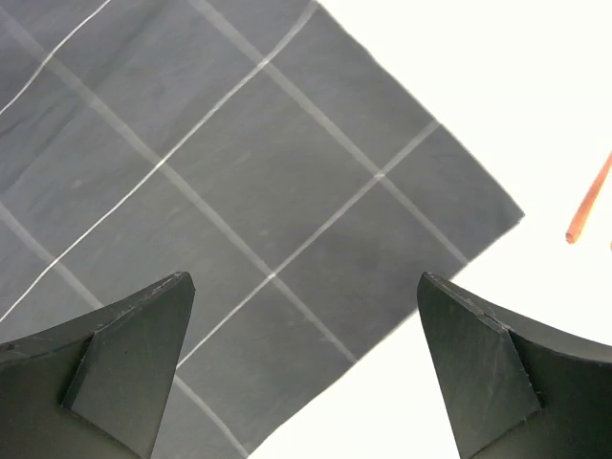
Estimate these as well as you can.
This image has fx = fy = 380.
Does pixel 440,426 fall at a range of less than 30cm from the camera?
Yes.

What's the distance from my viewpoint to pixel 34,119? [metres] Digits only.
0.23

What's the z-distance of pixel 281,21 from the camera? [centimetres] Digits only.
23

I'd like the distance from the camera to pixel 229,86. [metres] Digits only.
0.23

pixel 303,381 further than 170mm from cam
Yes.

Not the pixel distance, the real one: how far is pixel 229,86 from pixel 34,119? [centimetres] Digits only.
12

